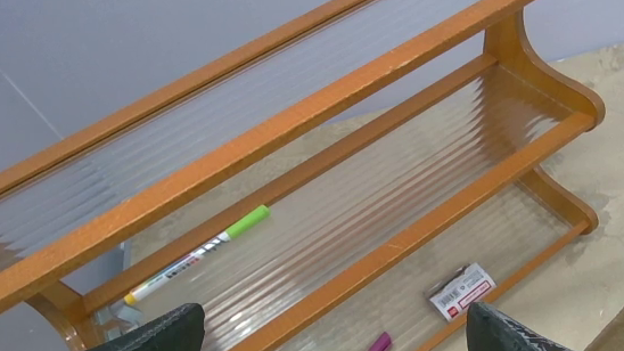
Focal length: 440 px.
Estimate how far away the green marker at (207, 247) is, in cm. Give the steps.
Physical size ≈ 14.3 cm
Edge pixels: (125, 302), (268, 208)
Apparent size = sqrt((268 - 125)^2 + (302 - 208)^2) = 171 px
Distance from the camera = focal length * physical size / apparent size = 440 * 14.3 / 171 = 36.8 cm
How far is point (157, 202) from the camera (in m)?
0.246
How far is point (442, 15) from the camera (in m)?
0.335
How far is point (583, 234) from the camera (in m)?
0.513
